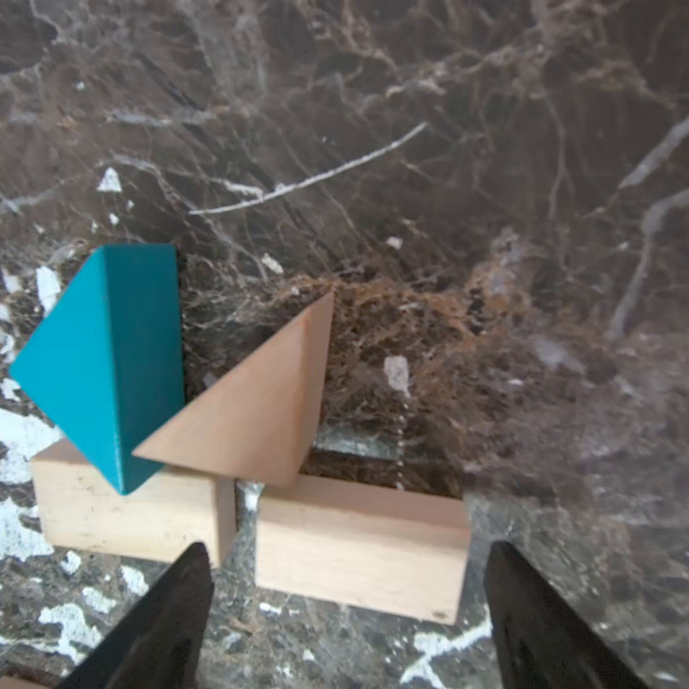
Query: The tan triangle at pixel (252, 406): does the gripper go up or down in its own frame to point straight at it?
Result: It's up in the gripper's frame.
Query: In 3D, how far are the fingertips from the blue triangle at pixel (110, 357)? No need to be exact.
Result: Something like 74 mm.
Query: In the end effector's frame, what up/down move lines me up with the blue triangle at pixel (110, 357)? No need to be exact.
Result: Go 45 mm up.
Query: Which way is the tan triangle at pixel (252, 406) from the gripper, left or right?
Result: Left.
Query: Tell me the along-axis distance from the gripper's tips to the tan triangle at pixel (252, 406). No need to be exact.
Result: Still 11 mm.
